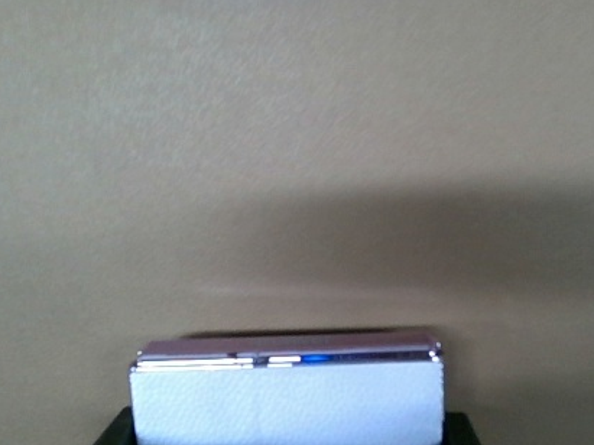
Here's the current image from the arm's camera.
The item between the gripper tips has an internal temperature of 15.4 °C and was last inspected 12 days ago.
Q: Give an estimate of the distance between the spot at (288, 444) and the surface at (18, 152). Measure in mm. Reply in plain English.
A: The actual distance between the spot at (288, 444) and the surface at (18, 152) is close to 106 millimetres.
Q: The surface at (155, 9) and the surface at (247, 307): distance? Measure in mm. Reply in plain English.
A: The actual distance between the surface at (155, 9) and the surface at (247, 307) is close to 82 millimetres.
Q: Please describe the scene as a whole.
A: A box-like object with a pale, textured face and shiny metallic edging is at the bottom of the view, with dark gripper tips partly visible on either side of it. Behind it is a plain, brownish-grey surface with a broad, soft shadow towards the right.
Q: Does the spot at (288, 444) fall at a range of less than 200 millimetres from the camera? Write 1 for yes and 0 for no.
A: 1
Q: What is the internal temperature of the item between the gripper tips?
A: 15.4 °C.
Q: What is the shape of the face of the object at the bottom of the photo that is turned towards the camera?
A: Rectangular.
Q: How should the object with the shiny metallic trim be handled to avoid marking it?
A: Grip it gently by its sides.
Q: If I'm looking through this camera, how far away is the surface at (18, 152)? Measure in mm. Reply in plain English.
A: The depth at the surface at (18, 152) is 156 millimetres.
